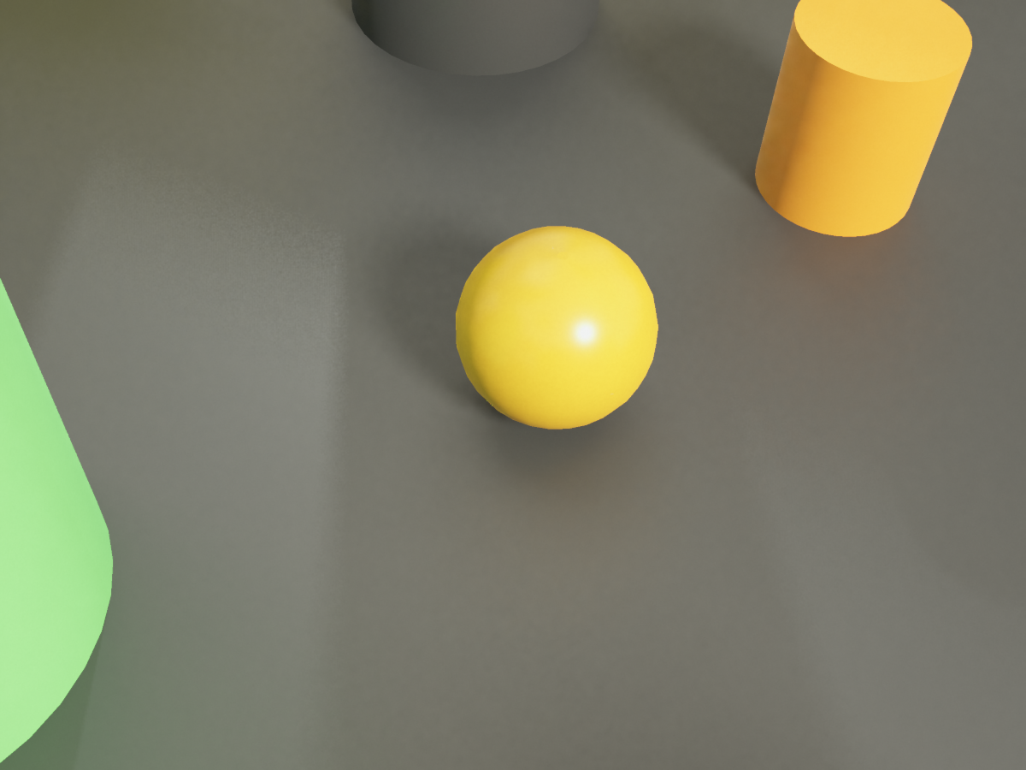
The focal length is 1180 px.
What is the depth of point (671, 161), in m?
0.318
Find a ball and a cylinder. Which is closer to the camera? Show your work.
Ball: pixel (556, 327), depth ≈ 22.8 cm
Cylinder: pixel (858, 110), depth ≈ 27.3 cm
Comparison: 22.8 < 27.3
Closer: ball
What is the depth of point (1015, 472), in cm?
25.7
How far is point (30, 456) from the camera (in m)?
0.188
